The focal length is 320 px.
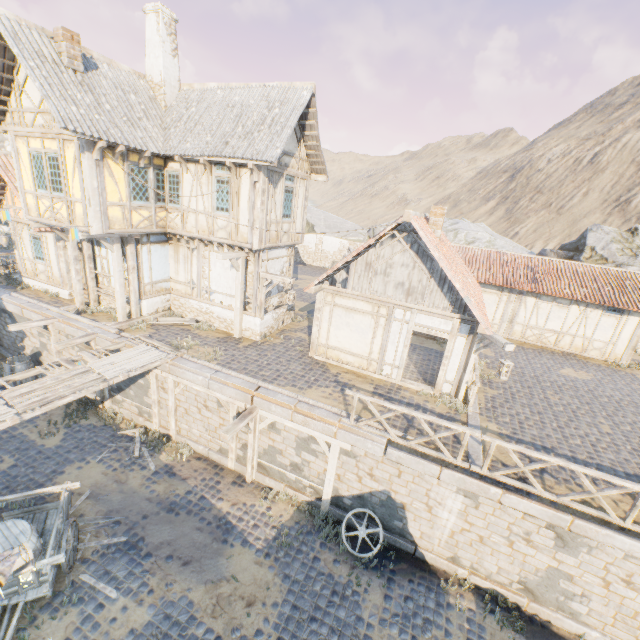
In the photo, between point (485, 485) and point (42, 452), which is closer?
point (485, 485)

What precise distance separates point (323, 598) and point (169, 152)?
15222 millimetres

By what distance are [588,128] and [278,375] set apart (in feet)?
276

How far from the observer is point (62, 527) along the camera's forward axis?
24.5 feet

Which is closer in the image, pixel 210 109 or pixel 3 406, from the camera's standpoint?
pixel 3 406

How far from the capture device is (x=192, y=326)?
14219 mm

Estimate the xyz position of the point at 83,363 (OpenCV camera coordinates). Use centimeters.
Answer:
(-1003, 184, 1357)

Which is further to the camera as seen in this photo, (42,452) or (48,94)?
(42,452)

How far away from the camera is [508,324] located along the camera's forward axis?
59.9 ft

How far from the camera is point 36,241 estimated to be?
15836 mm

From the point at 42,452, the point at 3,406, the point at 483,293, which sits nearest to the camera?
the point at 3,406

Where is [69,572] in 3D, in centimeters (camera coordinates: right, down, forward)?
(-600, 605, 766)

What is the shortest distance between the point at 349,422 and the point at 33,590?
26.2ft

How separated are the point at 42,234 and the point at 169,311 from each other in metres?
7.20

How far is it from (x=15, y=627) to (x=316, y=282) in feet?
35.3

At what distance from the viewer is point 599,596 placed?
757cm

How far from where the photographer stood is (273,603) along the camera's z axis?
7797 mm

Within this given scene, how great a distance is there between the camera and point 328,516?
1000 cm

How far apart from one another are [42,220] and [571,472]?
19180 mm

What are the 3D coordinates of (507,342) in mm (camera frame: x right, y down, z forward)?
(5333, 640, 9102)

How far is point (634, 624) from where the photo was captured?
24.3 ft

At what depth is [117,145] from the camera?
10.8 meters

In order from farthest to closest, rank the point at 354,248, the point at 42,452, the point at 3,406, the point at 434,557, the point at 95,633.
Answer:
the point at 354,248
the point at 42,452
the point at 434,557
the point at 3,406
the point at 95,633
